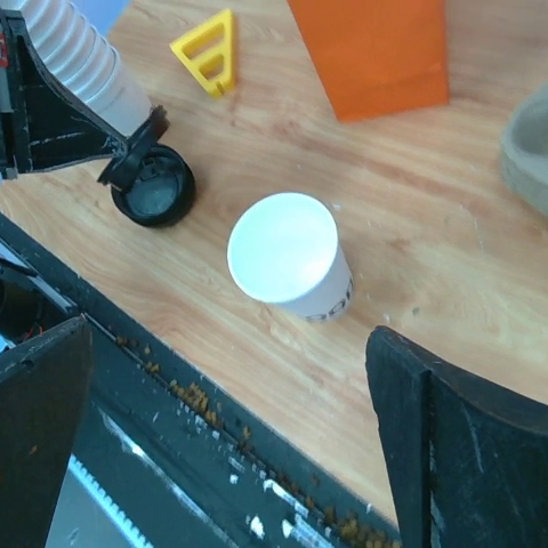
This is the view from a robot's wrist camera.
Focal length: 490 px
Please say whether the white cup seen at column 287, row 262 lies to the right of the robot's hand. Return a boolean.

True

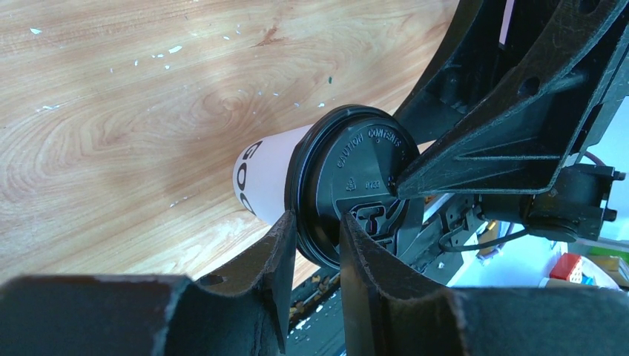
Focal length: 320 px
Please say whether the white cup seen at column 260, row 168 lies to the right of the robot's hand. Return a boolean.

False

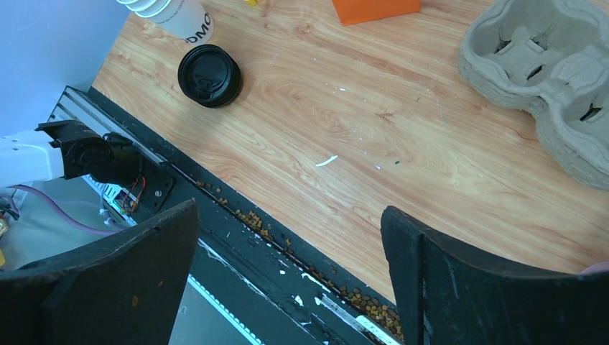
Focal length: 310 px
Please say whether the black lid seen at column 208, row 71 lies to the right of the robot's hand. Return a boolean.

False

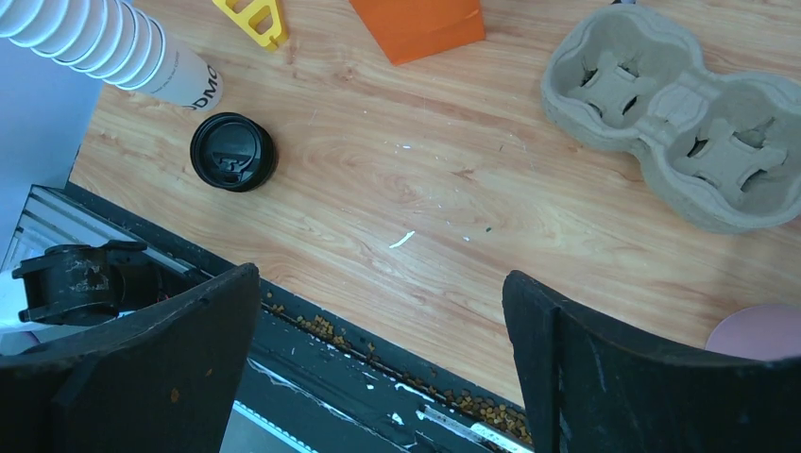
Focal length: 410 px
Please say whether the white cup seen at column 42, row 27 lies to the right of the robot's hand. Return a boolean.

False

